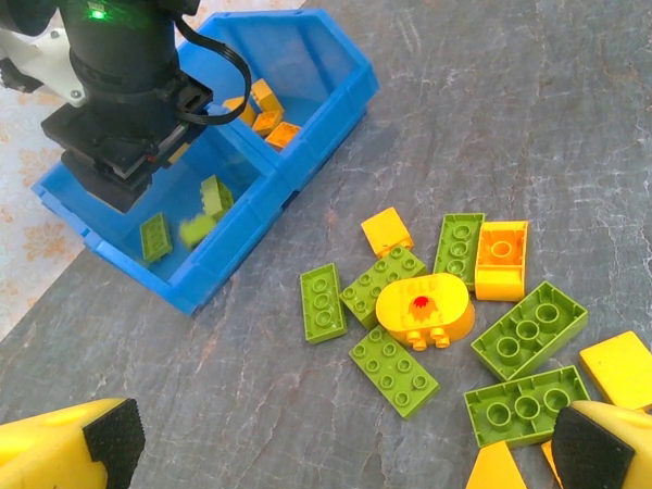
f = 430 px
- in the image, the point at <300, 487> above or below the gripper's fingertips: below
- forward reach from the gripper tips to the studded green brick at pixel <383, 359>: 171mm
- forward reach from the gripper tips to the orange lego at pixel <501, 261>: 197mm
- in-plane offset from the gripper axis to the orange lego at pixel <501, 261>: right by 105mm, then down by 55mm
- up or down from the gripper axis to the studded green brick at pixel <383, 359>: down
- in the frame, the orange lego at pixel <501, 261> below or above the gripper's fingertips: above
